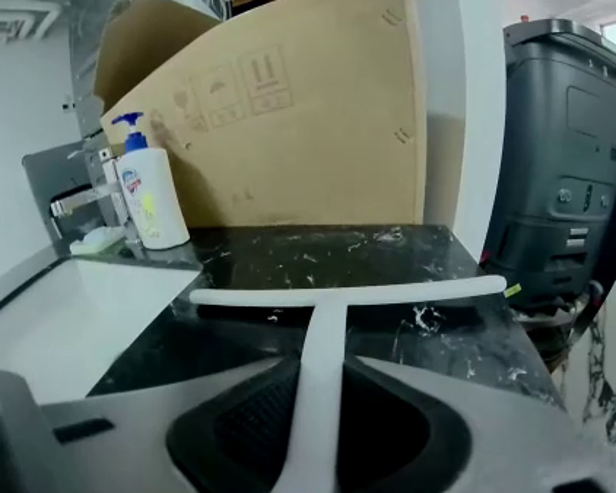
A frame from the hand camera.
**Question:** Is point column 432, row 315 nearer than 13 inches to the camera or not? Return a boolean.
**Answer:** true

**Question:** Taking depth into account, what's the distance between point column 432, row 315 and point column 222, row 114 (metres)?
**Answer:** 0.306 metres or so.

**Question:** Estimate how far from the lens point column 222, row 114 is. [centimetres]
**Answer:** It's about 24.2 centimetres away.

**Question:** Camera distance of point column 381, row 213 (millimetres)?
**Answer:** Depth: 283 millimetres.

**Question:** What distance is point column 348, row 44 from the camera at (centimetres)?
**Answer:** Approximately 17.2 centimetres.

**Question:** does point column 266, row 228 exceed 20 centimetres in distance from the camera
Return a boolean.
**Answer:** true

